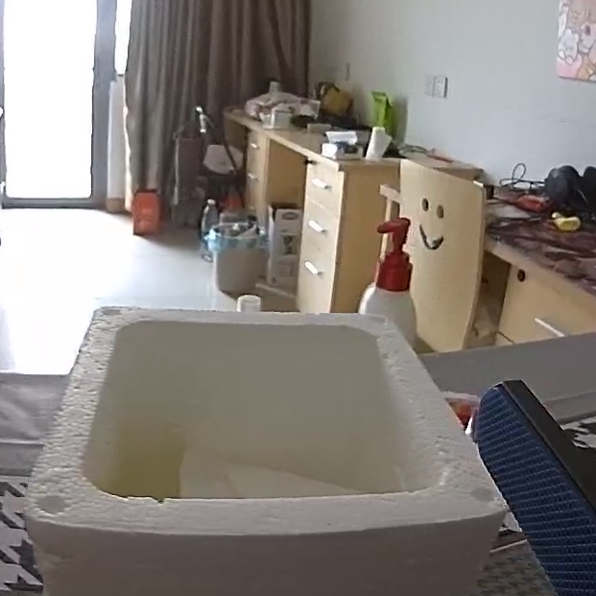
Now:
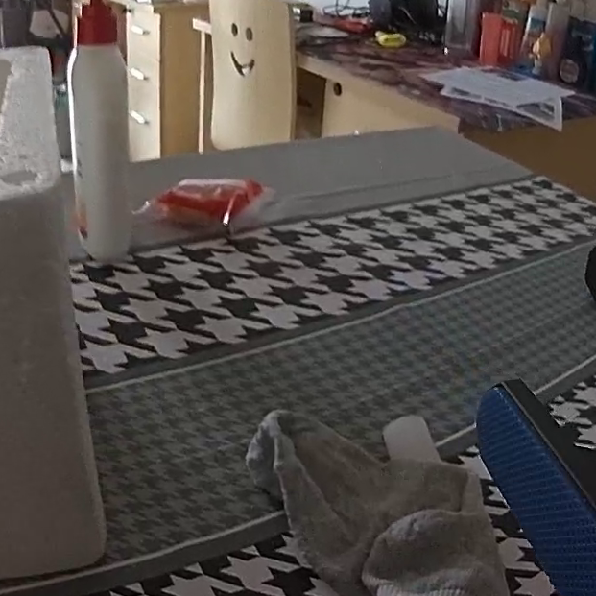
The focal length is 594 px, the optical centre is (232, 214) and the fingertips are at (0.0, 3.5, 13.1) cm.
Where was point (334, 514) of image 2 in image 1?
out of view
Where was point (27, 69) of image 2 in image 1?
[397, 351]
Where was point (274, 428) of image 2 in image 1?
out of view
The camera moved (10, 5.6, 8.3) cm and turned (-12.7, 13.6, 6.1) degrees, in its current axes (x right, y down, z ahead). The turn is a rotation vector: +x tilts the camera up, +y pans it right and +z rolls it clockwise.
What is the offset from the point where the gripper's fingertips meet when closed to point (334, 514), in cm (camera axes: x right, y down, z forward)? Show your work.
Same point in image 1: out of view, so can't triangulate
Depth ~ 21.6 cm
Right of the camera ~ 4.1 cm
Down from the camera ~ 12.1 cm
From the fingertips = (right, down, depth) - fingertips = (4.1, 12.1, 21.6) - (0.0, 3.5, 13.1) = (4.1, 8.6, 8.5) cm
Between the fingers? no
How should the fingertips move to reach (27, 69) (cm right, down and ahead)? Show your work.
Same point in image 1: (397, 351)
Lens distortion: too large to triangulate
Depth ~ 23.2 cm
Right of the camera ~ -8.6 cm
Down from the camera ~ -6.0 cm
From the fingertips = (right, down, depth) - fingertips = (-8.6, -6.0, 23.2) - (0.0, 3.5, 13.1) = (-8.6, -9.5, 10.1) cm
Between the fingers? no
